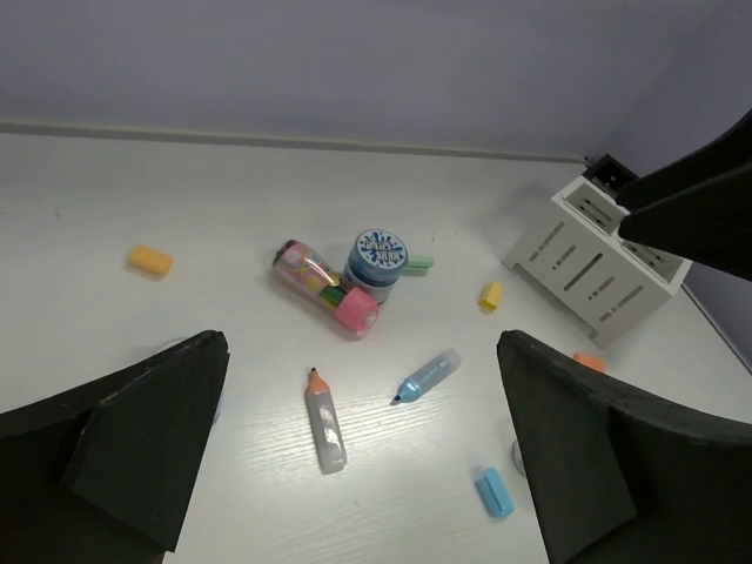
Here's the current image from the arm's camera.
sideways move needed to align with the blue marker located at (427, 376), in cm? Right: 5.9cm
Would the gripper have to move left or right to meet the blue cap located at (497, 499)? Right
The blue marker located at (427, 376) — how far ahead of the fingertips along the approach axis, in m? 0.162m
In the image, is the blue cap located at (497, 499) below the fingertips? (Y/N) Y
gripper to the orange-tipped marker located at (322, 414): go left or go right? Left
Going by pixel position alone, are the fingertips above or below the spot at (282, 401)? Above
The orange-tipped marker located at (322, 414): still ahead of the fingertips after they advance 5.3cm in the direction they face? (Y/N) Y
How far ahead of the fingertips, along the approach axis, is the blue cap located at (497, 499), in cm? 3.8cm
